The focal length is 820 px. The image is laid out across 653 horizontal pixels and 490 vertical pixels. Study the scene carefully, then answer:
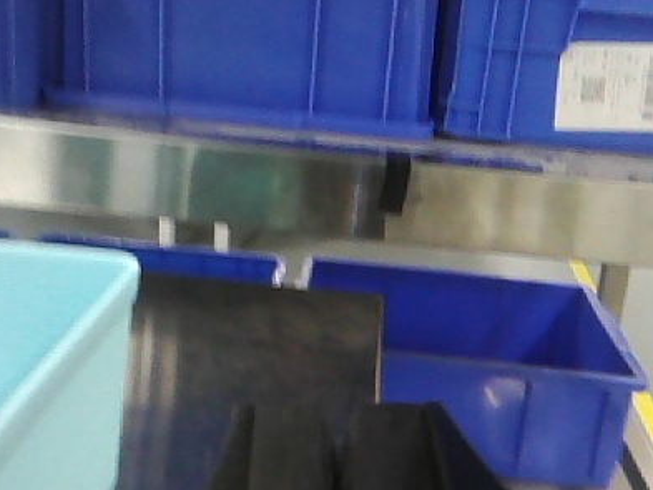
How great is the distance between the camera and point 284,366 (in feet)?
1.626

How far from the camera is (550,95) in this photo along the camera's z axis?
0.731m

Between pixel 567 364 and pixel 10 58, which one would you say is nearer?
pixel 10 58

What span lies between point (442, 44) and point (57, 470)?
0.561 metres

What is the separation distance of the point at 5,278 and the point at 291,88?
42.2cm

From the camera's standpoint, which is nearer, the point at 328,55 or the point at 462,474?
the point at 462,474

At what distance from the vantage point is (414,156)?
1.904ft

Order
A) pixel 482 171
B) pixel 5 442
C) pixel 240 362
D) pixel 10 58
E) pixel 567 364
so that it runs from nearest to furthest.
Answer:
pixel 5 442 < pixel 240 362 < pixel 482 171 < pixel 10 58 < pixel 567 364

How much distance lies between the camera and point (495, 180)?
561 mm

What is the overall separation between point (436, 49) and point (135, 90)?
0.900 feet

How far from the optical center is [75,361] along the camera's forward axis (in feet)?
0.938

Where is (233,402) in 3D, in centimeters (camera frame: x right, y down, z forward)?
(-5.1, 8.7, 45.3)

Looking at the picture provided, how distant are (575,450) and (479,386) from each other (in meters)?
0.159

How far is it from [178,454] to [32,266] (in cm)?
11.7

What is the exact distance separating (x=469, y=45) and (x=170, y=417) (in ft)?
1.462

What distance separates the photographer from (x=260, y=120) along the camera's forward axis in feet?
2.411

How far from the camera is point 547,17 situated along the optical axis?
0.709 m

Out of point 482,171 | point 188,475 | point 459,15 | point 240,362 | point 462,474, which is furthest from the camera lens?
point 459,15

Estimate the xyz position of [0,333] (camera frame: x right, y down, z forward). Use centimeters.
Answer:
(-14.2, 3.9, 36.4)

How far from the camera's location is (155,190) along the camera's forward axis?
23.14 inches

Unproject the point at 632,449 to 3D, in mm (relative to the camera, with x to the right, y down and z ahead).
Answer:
(437, 292, 1179)

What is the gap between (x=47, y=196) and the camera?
0.597 m

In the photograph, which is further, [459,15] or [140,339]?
[459,15]
